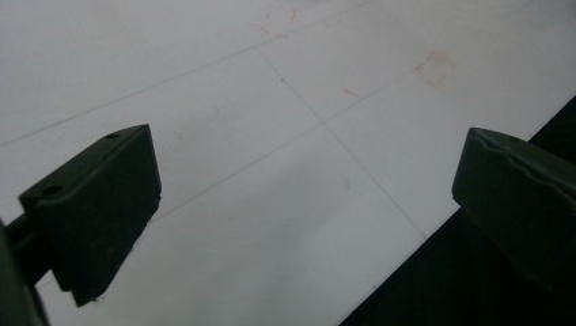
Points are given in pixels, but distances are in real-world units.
How far are the spot at (180,45) and the spot at (208,46) from each other? 0.9 inches
Depth to the spot at (393,280), please. 7.0 inches
What distance separates the spot at (99,116) from the camera? 7.8 inches
What distance separates the spot at (417,193) from the camera? 8.3 inches
If I drew a straight line from the spot at (313,88) to the spot at (133,16), how long would it be? 6.4 inches
what is distance of the spot at (208,46) to the camera 9.6 inches
